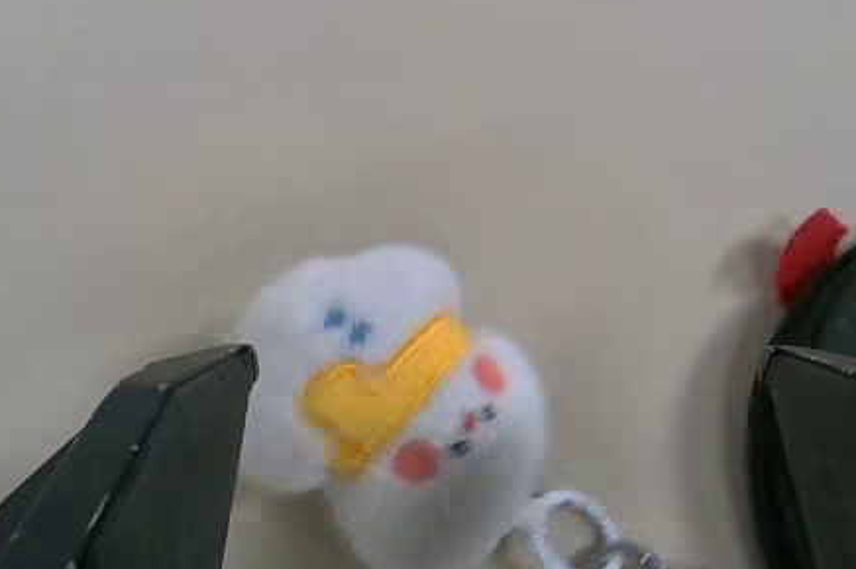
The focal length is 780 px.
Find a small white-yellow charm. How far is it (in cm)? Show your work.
Location: (393, 409)
Edges: (255, 303), (524, 499)
Span in pixels = sqrt((524 - 255)^2 + (499 - 303)^2) = 333 px
Actual span: about 6.7 cm
Depth = focal length * actual span / span in pixels = 780 * 6.7 / 333 = 15.7 cm
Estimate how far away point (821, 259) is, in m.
0.189
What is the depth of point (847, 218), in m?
0.208
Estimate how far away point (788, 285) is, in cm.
18.9
